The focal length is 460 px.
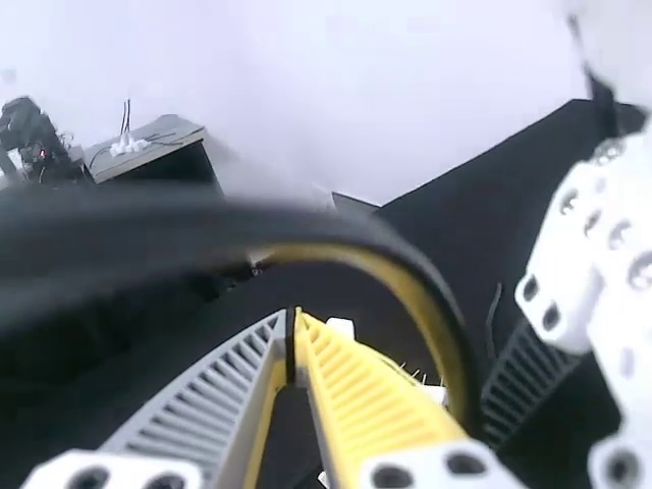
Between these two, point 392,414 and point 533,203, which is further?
point 533,203

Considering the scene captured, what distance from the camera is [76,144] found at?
1189mm

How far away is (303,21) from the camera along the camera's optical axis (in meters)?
0.87

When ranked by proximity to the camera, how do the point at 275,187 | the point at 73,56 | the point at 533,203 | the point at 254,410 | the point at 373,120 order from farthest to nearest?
the point at 275,187, the point at 73,56, the point at 373,120, the point at 533,203, the point at 254,410

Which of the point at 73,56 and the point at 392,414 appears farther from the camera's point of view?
the point at 73,56

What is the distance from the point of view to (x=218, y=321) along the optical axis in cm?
48.4

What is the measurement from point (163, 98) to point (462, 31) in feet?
2.59

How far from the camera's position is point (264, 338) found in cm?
11.4

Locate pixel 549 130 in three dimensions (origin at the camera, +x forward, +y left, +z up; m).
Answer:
(0.631, -0.318, 0.147)

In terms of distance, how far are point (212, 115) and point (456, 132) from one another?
2.249 feet

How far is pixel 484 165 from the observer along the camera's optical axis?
1.984ft

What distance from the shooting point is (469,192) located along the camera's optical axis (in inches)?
21.93

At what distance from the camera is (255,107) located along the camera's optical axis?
3.953 ft

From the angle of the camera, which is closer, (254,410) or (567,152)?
(254,410)

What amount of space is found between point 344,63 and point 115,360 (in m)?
0.64

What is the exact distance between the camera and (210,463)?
0.249ft

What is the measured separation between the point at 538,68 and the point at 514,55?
0.04 m

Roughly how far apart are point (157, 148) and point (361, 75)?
1.737ft

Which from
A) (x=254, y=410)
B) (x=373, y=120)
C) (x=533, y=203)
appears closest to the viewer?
(x=254, y=410)

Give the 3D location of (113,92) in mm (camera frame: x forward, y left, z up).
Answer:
(1153, 499, 364)

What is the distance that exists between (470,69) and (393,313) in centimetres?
43.2

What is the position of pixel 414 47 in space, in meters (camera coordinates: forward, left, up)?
(0.718, -0.153, 0.296)

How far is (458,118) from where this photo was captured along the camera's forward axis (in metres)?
0.73
